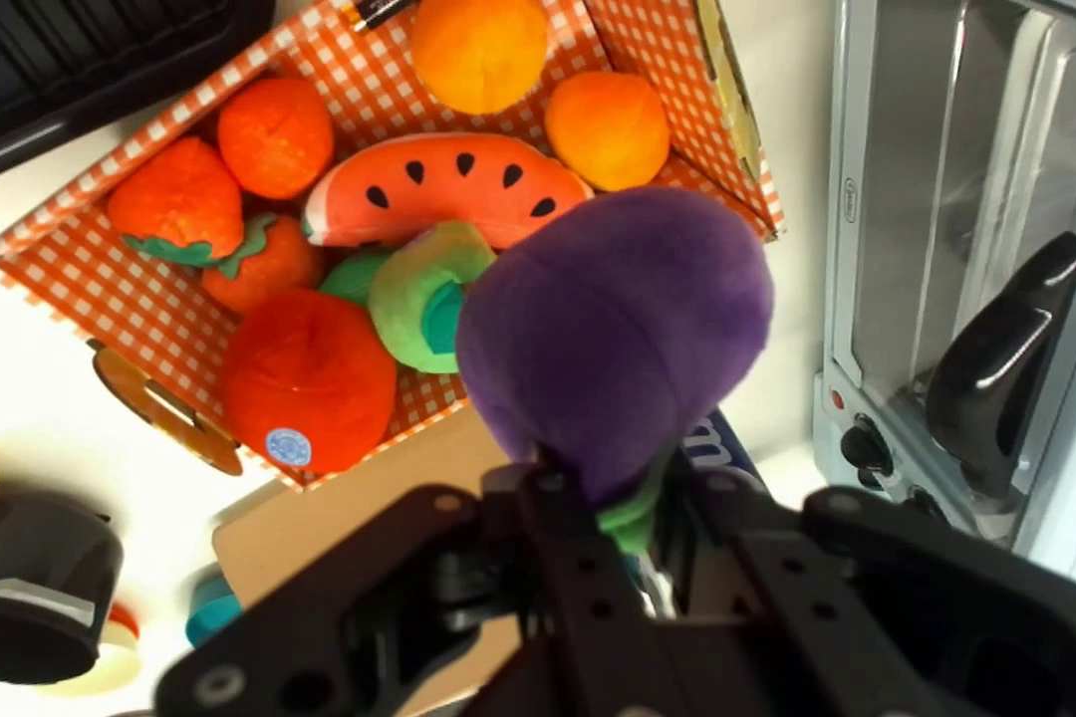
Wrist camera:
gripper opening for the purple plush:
6.5cm
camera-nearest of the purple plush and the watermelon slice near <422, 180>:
The purple plush
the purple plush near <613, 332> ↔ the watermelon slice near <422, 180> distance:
21.0cm
